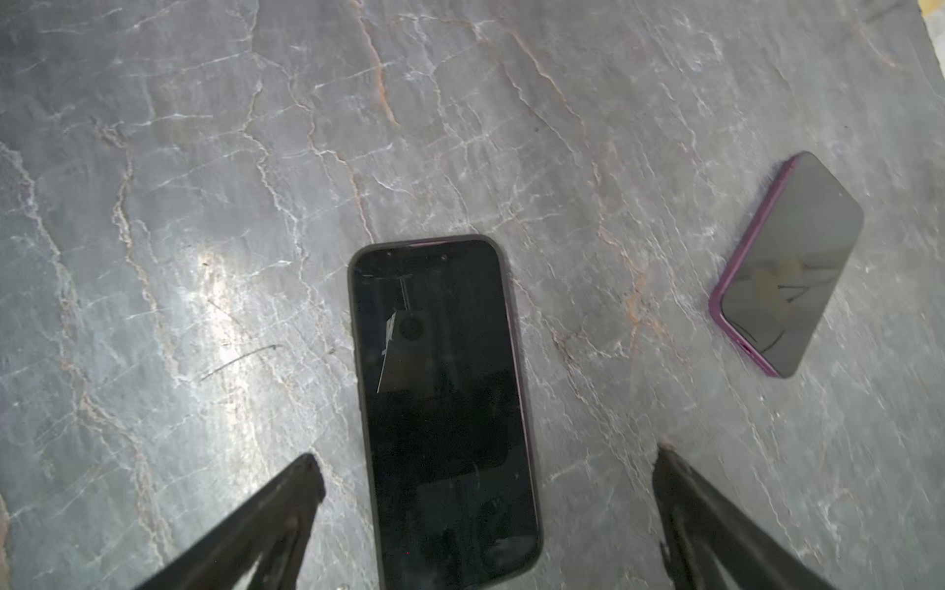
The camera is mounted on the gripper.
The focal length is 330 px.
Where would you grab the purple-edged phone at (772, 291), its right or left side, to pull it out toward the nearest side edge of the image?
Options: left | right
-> right
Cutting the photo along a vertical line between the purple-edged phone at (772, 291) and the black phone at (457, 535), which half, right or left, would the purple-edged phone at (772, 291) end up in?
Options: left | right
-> right
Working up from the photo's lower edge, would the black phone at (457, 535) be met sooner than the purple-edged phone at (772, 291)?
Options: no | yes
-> yes
